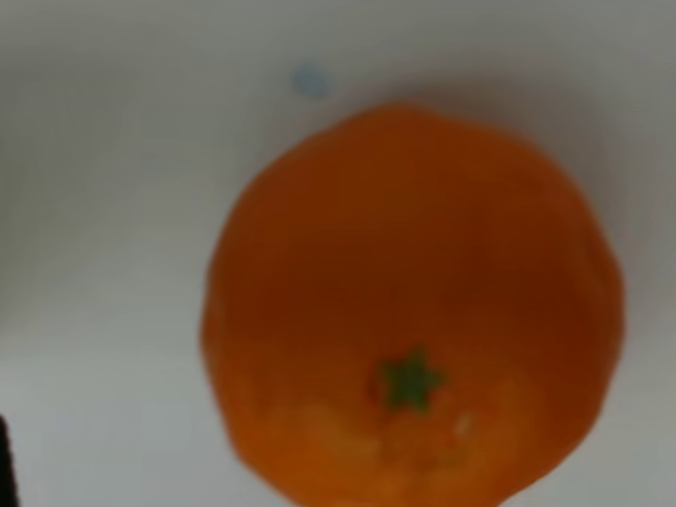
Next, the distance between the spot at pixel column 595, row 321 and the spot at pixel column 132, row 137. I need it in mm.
102 mm.
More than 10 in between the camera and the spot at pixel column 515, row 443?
Nope.
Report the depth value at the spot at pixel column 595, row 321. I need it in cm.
15.3 cm.
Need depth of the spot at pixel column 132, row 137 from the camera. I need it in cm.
19.6 cm.
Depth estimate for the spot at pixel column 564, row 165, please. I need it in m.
0.187 m.
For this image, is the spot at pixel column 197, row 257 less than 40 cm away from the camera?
Yep.
